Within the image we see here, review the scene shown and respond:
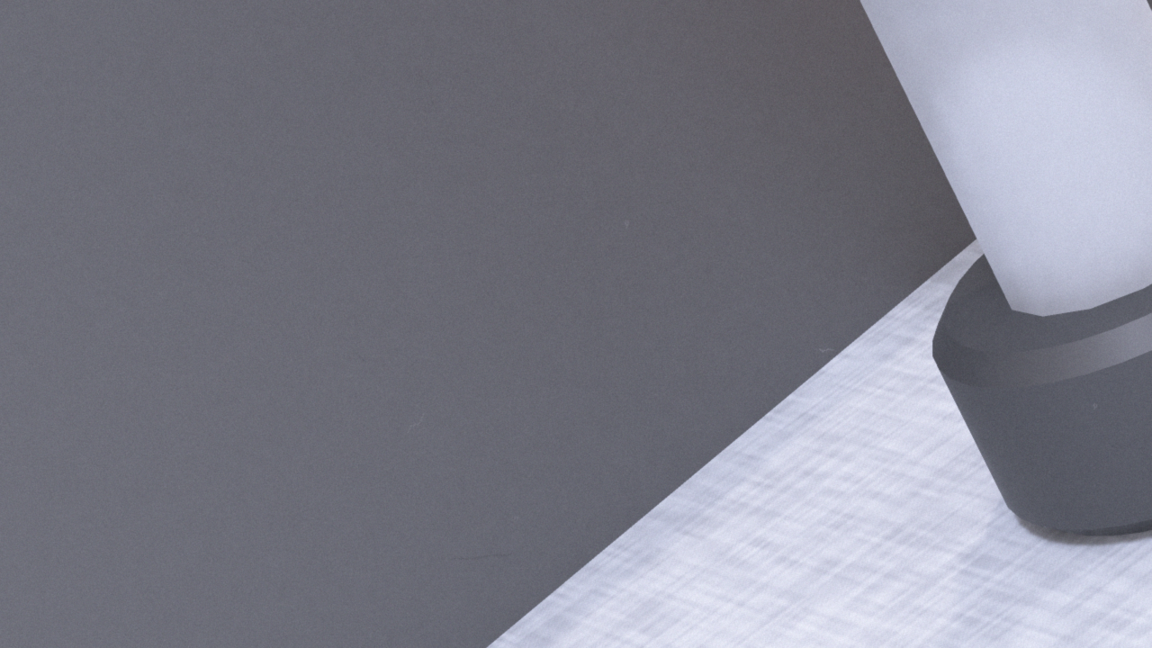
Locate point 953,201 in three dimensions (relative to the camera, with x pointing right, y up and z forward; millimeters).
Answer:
(70, 23, 900)

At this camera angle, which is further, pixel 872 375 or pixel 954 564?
pixel 872 375

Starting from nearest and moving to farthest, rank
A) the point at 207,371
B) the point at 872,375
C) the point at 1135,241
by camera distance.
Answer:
the point at 1135,241 → the point at 207,371 → the point at 872,375

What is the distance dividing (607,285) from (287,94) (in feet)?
0.242

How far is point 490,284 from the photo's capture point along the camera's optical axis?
841mm

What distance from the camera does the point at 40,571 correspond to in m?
0.792

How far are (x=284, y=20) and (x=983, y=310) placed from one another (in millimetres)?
130

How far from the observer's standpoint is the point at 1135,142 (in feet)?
2.461

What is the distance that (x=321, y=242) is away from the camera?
0.821 metres

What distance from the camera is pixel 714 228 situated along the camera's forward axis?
868 mm

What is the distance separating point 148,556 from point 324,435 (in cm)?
3.9

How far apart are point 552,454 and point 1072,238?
0.427 feet

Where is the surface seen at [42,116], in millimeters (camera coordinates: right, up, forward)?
(-87, 34, 790)

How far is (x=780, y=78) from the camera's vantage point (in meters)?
0.876

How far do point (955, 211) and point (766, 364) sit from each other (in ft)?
0.169

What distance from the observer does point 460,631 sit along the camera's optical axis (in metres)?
0.840

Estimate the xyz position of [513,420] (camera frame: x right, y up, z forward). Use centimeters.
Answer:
(-1.1, -1.7, 84.5)

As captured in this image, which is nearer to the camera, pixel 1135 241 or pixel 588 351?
pixel 1135 241

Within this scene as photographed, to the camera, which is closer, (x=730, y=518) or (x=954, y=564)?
(x=954, y=564)

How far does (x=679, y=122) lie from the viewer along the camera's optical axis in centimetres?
86.3

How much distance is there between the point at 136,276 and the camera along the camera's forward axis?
80.1cm

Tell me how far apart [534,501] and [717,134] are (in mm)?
75

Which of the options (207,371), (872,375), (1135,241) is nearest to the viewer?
(1135,241)
